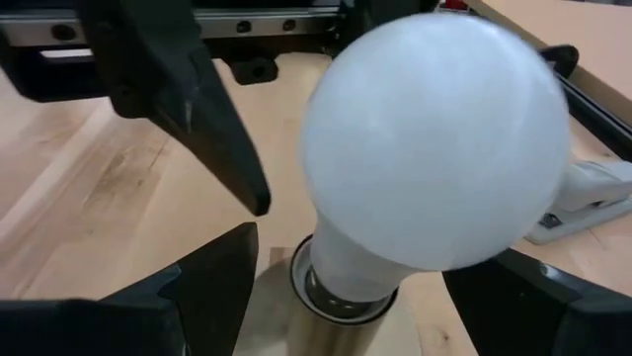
1. Which is further into the scene, the spot at pixel (248, 36) or the spot at pixel (98, 199)?
The spot at pixel (98, 199).
2. Could you check if the spot at pixel (600, 51) is closer to the camera than 30 centimetres? Reply YES or NO.
NO.
3. Now determine: the spot at pixel (129, 63) or the spot at pixel (423, 75), which is farther from the camera?
The spot at pixel (129, 63).
4. Please tell me the depth of the spot at pixel (298, 117) as seen from the camera.
About 32.2 centimetres.
5. How far is the spot at pixel (589, 48) from me, looking through this camera?
About 52.6 centimetres.
